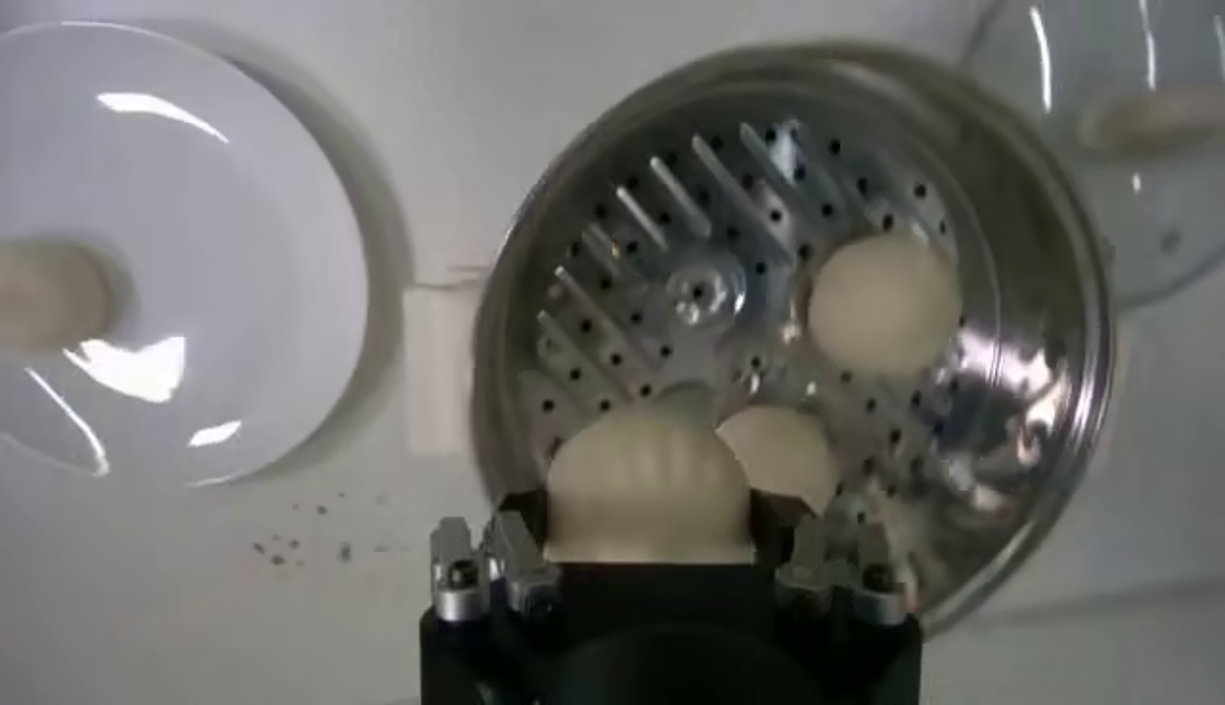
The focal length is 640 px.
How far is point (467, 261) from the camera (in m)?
0.475
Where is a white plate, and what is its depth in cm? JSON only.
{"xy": [163, 167], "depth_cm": 44.0}
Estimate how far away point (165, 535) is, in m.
0.510
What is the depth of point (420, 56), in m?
0.441
